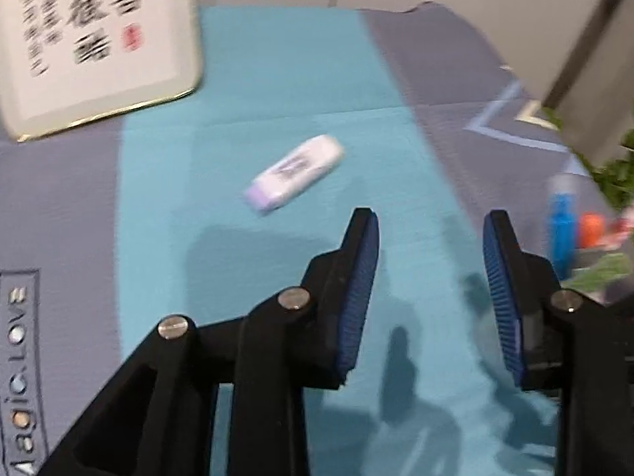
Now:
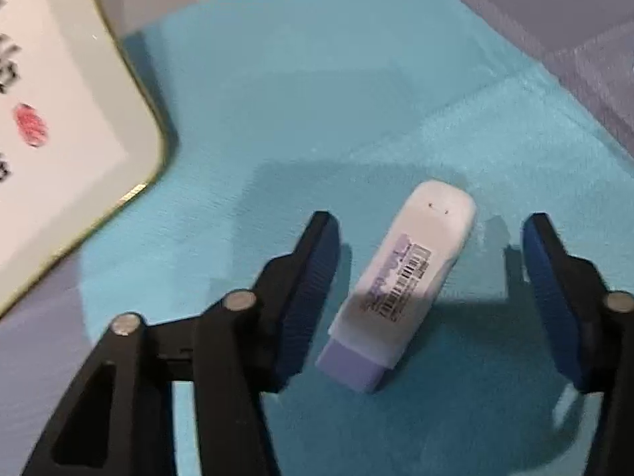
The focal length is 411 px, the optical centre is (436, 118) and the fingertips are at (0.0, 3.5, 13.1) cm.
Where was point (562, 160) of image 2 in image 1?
[397, 155]
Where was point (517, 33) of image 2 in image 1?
[404, 86]
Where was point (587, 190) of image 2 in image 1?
[404, 173]
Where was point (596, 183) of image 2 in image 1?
[411, 172]
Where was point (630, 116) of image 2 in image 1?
[448, 149]
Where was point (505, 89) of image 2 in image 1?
[381, 114]
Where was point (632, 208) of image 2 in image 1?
[428, 189]
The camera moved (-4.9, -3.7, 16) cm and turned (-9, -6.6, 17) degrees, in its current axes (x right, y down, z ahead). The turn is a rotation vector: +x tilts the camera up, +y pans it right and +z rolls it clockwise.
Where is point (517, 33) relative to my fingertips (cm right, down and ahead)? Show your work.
In image 1: (404, 86)
Lens distortion: small
Without the rotation = (404, 86) rotated by (9, 6.6, -17) degrees = (433, 25)
Disparity in x = 433 - 517 = -84 px
Pixels from centre = 433 - 436 = -3 px
Depth = (focal length * move right - pixels from centre * move ahead) / disparity = (411 * (-4.9) - (-3) * 16) / (-84) = (-2013.9 - (-48)) / (-84) = -1965.9 / (-84) = 23.4 cm
Right of the camera ~ 4.7 cm
Down from the camera ~ -5.0 cm
Offset = (right, down, depth) - fingertips = (4.7, -5.0, 23.4) - (0.0, 3.5, 13.1) = (4.7, -8.5, 10.3) cm
Would the fingertips close on that exact spot? no
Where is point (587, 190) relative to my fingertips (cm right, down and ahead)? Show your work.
In image 1: (404, 173)
Lens distortion: too large to triangulate
Depth ~ 16.2 cm
Right of the camera ~ 6.3 cm
Down from the camera ~ 3.0 cm
Offset = (right, down, depth) - fingertips = (6.3, 3.0, 16.2) - (0.0, 3.5, 13.1) = (6.3, -0.5, 3.1) cm
Would the fingertips close on that exact spot? no
